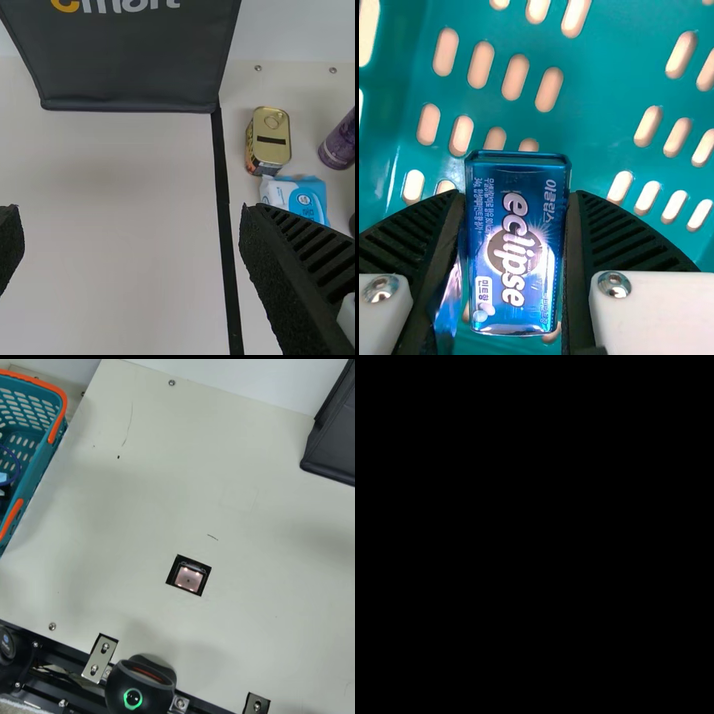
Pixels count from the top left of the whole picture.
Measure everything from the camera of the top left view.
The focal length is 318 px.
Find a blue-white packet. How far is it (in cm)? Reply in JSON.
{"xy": [295, 197], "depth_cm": 42.3}
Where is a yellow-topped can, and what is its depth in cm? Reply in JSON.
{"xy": [269, 139], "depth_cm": 47.1}
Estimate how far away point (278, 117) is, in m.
0.49
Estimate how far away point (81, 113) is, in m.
0.54
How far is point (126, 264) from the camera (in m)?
0.43
